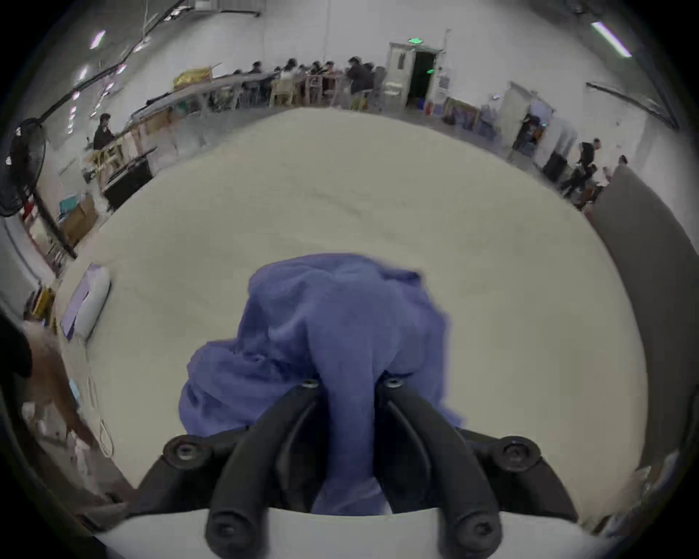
closer to camera (point (250, 367) vs point (454, 120)) ... Point (250, 367).
nearer item, point (450, 403) vs point (358, 244) ... Point (450, 403).
straight-line distance point (454, 120) to point (265, 158) ... 620.1cm.
estimated depth of point (427, 313) ... 18.4cm.
